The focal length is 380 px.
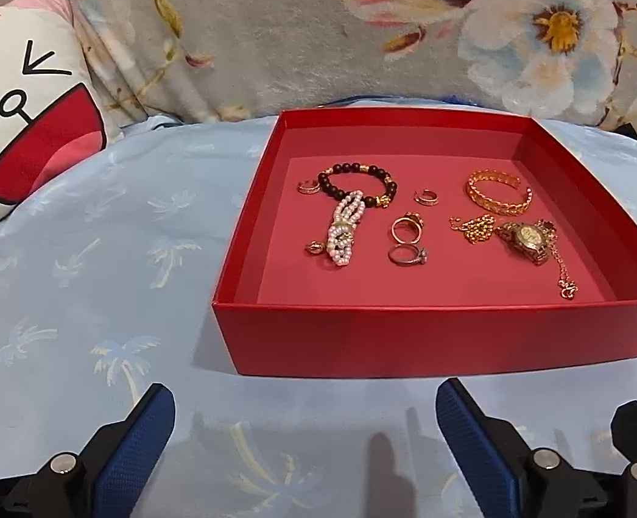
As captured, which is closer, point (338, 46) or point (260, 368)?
point (260, 368)

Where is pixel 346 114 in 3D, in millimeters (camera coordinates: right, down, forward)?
(25, -125, 308)

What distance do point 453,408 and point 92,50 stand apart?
61.2 centimetres

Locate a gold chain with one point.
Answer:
[472, 227]

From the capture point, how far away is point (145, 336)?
0.188m

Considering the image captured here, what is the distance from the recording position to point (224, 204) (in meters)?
0.296

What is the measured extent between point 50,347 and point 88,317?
0.104 ft

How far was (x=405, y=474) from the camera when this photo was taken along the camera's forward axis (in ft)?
0.414

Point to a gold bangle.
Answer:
[499,189]

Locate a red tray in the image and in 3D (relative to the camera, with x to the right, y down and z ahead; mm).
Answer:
[447,332], at (52, 29, 143)

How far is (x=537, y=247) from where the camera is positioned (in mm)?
215

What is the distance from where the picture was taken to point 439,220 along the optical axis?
0.259 metres

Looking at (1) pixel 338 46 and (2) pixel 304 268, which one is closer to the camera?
(2) pixel 304 268

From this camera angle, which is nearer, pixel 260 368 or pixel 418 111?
pixel 260 368

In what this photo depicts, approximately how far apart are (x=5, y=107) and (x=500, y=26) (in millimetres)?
574

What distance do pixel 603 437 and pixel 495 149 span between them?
280 millimetres

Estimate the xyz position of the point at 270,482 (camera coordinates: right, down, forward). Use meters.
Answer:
(-0.018, 0.086, 0.125)

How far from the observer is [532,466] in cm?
6.3

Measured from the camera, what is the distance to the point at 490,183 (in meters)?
0.295

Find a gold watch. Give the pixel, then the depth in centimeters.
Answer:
[527,239], 21.9 centimeters

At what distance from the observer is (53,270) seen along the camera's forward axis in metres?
0.239

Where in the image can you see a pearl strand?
(343, 228)

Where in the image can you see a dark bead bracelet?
[357,177]
